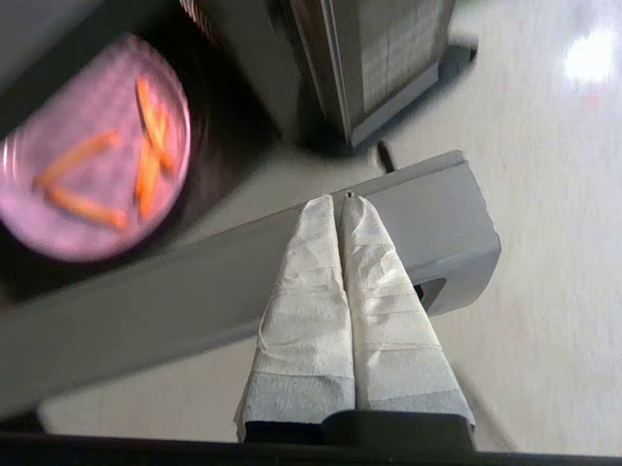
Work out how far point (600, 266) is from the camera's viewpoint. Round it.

Looks like 36 cm.

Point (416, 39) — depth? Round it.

Around 27 cm.

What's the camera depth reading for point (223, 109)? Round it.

The depth is 37 cm.

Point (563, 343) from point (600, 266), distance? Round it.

roughly 7 cm

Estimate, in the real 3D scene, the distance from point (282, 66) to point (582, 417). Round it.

Around 40 cm.

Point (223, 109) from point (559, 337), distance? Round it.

That's roughly 36 cm.

